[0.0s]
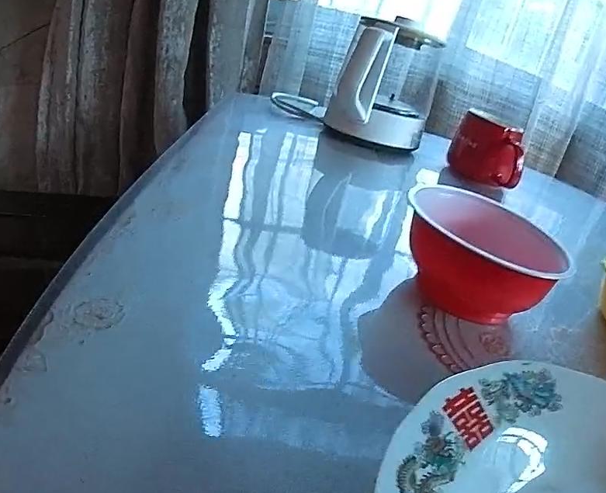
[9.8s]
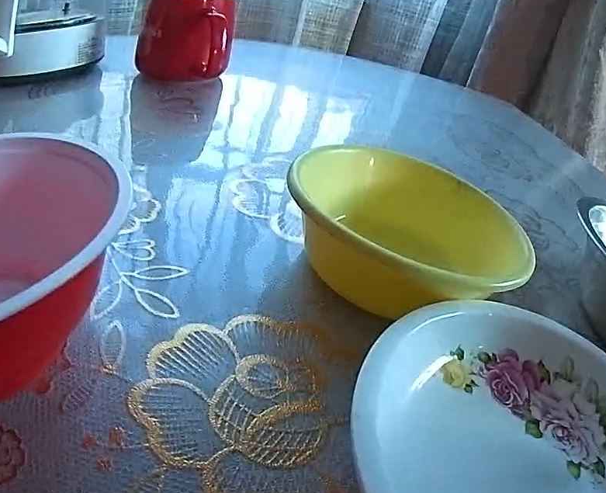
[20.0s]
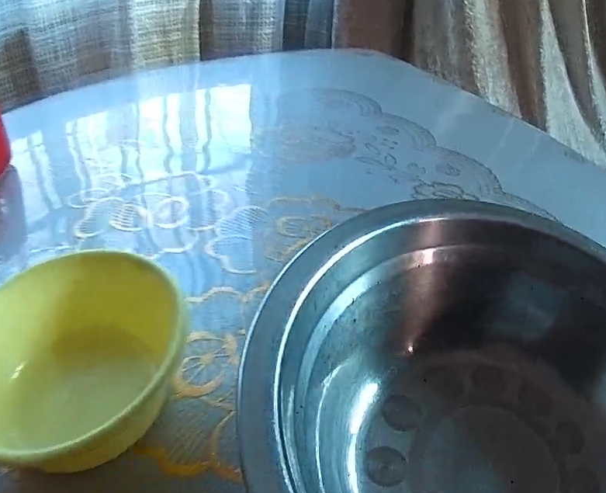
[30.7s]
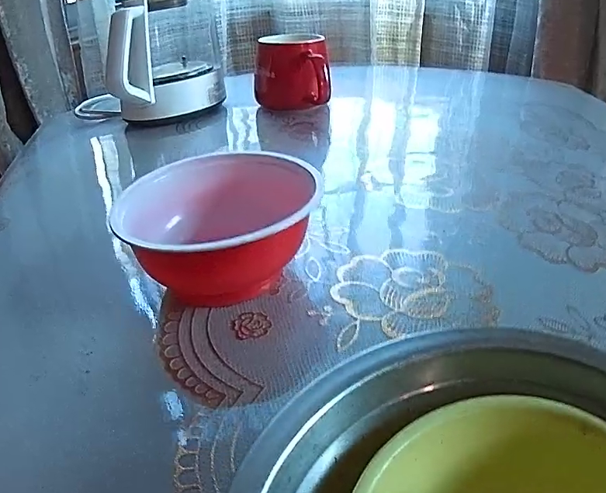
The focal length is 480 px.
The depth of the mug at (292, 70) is fifty-two centimetres.
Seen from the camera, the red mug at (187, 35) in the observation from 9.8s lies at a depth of thirty-nine centimetres.
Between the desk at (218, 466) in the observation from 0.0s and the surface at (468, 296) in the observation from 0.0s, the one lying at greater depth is the surface at (468, 296) in the observation from 0.0s.
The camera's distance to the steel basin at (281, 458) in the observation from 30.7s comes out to twelve centimetres.
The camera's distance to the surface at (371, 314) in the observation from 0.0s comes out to twenty-six centimetres.
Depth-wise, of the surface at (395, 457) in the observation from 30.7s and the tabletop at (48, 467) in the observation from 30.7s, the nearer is the surface at (395, 457) in the observation from 30.7s.
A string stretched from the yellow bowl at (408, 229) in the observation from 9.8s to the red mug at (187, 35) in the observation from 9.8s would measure twenty-seven centimetres.
